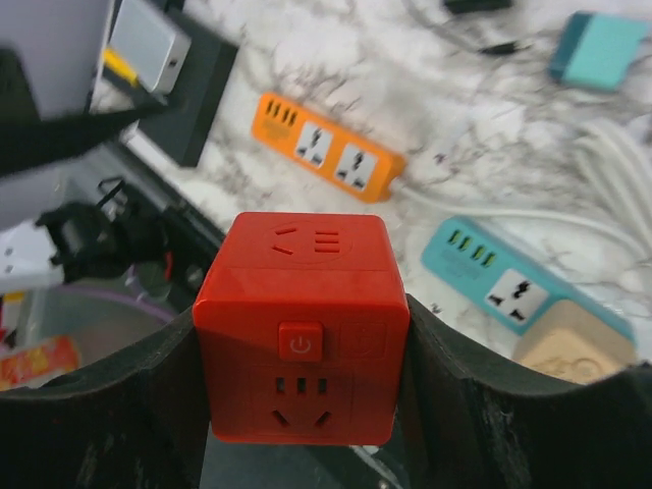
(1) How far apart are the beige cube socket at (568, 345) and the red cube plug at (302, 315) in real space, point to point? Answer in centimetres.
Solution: 20.2 cm
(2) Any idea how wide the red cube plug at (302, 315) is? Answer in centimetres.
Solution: 5.6 cm
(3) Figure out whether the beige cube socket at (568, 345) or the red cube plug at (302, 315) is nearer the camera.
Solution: the red cube plug
